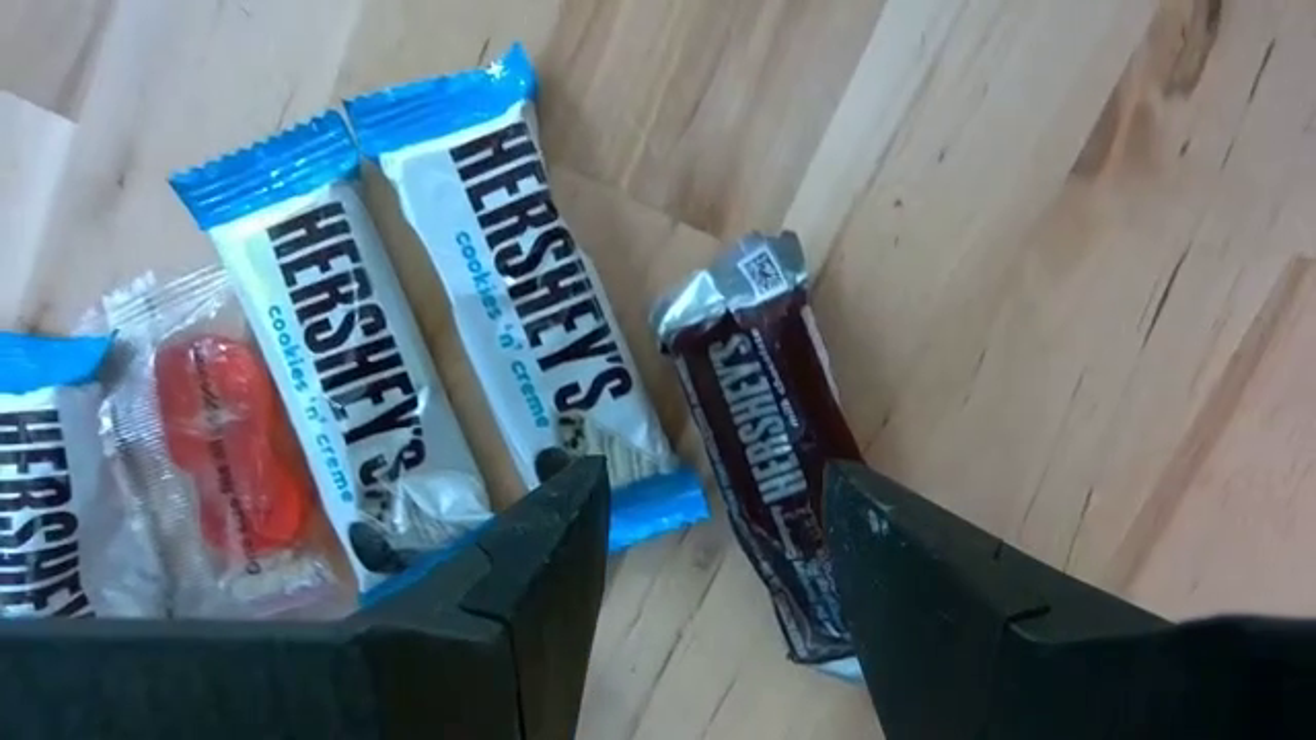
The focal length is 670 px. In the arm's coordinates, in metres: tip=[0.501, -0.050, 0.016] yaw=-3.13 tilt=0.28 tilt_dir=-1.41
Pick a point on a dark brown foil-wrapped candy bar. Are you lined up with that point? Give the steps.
Dark brown foil-wrapped candy bar: at (733, 317)
Where the gripper would land: (721, 475)
Offset right in the picture ≈ 0.002 m
Offset up in the picture ≈ 0.029 m
Picture right, in the arm's axes = (cos(yaw), sin(yaw)) = (cos(-3.13), sin(-3.13)) = (-1.000, -0.012)
Picture up, in the arm's axes = (-sin(yaw), cos(yaw)) = (0.012, -1.000)
Move = offset right × picture right + offset up × picture up = 0.002 × (-1.000, -0.012) + 0.029 × (0.012, -1.000) = (-0.002, -0.029) m
Target = tip + move = (0.501, -0.050) + (-0.002, -0.029) = (0.499, -0.079) m
Distance to move = √((-0.002)² + (-0.029)²) = 0.029 m
Lined up (within 0.02 m)? 0.029 ≥ 0.02, so no
